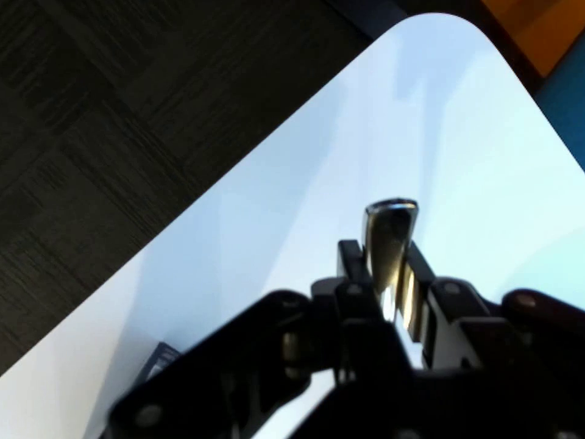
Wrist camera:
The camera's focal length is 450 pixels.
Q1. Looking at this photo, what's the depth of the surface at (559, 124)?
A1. 44.2 centimetres

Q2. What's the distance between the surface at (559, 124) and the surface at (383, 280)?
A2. 38.8 centimetres

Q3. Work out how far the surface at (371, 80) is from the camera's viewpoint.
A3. 23.6 centimetres

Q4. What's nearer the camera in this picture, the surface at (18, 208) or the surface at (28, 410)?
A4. the surface at (28, 410)

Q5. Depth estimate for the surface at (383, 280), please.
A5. 15.3 centimetres

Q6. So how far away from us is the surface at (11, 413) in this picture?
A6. 26.4 centimetres

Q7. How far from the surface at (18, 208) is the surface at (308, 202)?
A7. 80.4 centimetres

